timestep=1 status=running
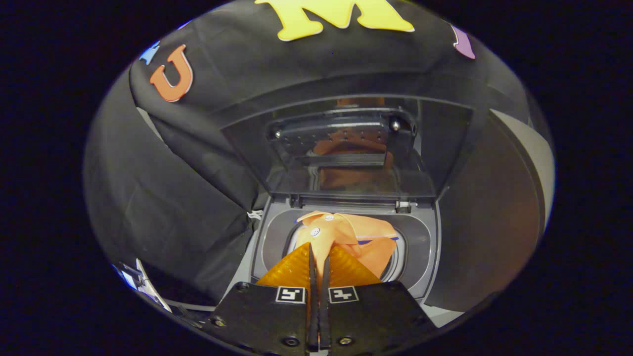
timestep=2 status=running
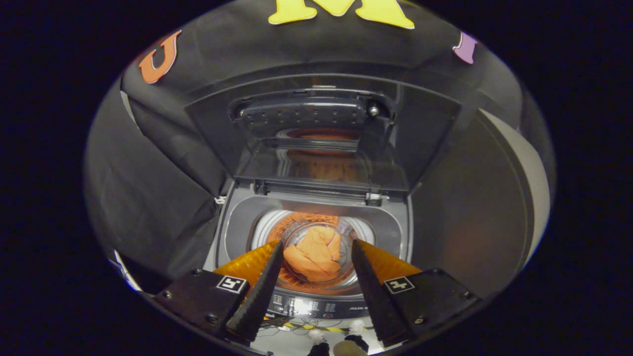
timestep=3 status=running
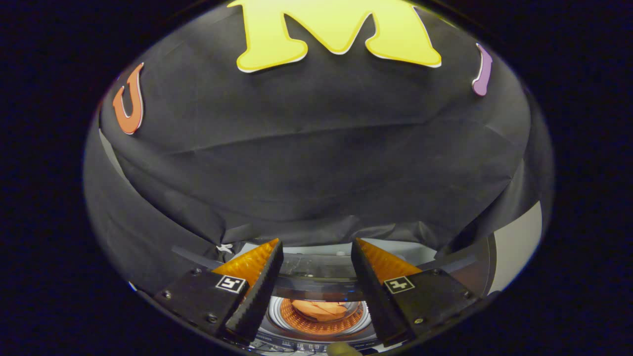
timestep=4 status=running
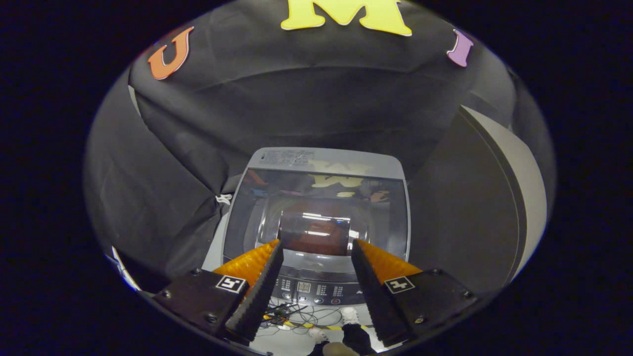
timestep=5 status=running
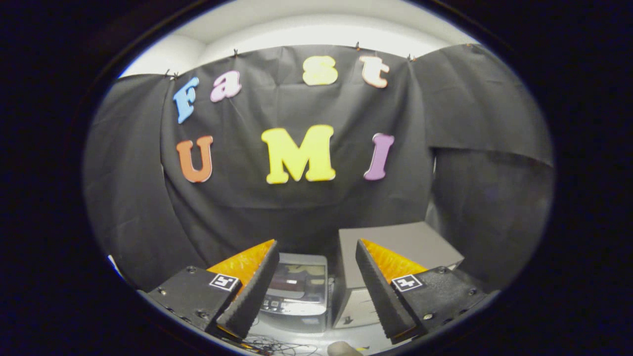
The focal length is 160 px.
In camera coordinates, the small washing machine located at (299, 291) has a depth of 45.7 cm.
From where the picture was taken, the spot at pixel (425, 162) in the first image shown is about 19.2 cm away.
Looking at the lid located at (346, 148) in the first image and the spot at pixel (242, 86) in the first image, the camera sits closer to the lid located at (346, 148) in the first image.
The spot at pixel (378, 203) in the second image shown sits 26.3 cm from the camera.
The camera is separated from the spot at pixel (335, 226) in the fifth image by 93.0 cm.
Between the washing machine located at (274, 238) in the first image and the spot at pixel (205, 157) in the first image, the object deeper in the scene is the spot at pixel (205, 157) in the first image.
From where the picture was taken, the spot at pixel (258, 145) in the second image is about 21.5 cm away.
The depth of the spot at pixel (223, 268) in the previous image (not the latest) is 8.1 cm.
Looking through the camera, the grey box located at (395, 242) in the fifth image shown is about 45.2 cm away.
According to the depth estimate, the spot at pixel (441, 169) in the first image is 19.2 cm from the camera.
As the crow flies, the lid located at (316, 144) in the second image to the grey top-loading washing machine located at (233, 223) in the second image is 24.0 cm.
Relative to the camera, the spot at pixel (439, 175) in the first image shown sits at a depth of 20.2 cm.
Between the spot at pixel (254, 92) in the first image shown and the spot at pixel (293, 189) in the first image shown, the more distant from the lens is the spot at pixel (254, 92) in the first image shown.
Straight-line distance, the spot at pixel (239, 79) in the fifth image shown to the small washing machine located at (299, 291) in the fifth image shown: 125.5 cm.
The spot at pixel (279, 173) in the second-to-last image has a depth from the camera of 33.0 cm.
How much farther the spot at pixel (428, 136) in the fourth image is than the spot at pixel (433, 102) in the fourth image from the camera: 17.5 cm.
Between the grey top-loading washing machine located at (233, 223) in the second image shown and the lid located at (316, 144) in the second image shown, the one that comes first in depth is the lid.
